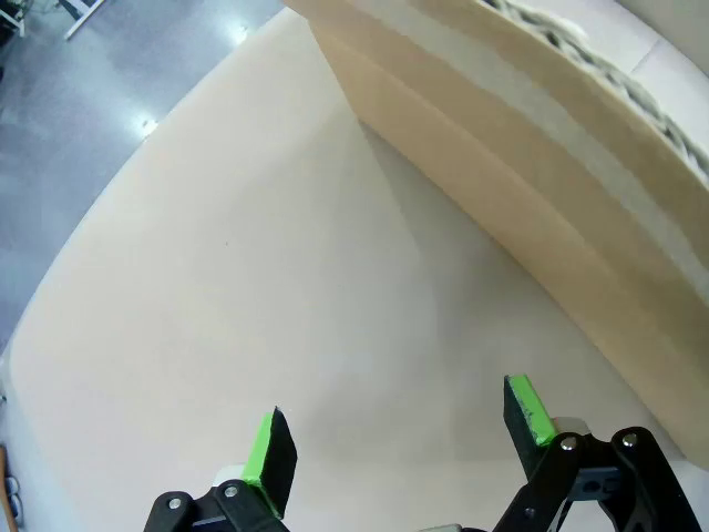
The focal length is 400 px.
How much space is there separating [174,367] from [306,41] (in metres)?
0.281

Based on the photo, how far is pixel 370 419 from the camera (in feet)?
0.802

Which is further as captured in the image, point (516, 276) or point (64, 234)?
point (64, 234)

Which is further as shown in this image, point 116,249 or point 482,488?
point 116,249

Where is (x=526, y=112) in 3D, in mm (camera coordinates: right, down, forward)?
(49, -44, 99)

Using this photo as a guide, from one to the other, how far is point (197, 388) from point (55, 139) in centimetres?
223.7

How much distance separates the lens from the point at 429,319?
9.64 inches

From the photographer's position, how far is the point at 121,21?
1.732 m

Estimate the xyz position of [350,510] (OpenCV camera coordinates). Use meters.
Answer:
(-0.001, 0.162, 0.238)

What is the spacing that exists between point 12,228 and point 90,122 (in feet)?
2.703

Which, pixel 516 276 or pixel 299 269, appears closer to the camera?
pixel 516 276

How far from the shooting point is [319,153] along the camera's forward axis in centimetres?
27.6

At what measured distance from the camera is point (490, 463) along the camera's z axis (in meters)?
0.223

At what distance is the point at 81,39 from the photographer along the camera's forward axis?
6.015 ft

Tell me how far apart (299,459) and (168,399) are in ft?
0.375

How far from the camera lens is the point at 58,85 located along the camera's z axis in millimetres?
1806

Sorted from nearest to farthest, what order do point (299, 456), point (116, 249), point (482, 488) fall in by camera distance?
point (482, 488) < point (299, 456) < point (116, 249)

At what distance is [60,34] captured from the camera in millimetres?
1950

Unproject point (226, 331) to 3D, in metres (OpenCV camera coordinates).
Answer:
(-0.089, 0.044, 0.275)

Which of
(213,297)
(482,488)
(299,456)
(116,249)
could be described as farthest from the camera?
(116,249)

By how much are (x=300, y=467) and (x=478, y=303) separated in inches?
6.32

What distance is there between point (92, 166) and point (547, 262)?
6.417 ft

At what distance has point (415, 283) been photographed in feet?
0.819
